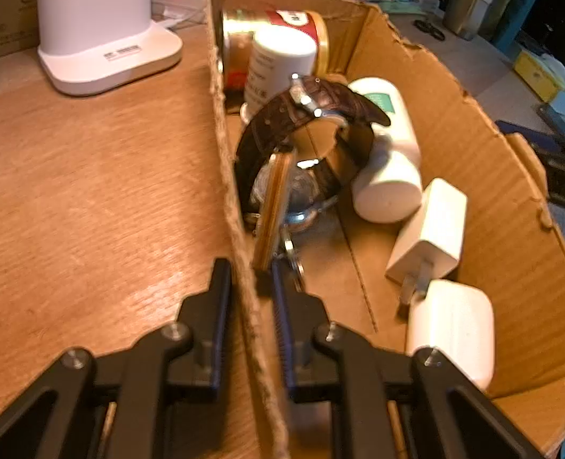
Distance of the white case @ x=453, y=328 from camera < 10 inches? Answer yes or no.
Yes.
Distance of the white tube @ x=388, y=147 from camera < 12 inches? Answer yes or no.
Yes.
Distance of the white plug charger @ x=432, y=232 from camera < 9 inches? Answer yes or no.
Yes.
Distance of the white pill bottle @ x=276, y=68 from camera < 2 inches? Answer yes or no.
No.
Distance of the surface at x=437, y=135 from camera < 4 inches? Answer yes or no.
No.
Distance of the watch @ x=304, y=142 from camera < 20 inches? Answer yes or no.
Yes.
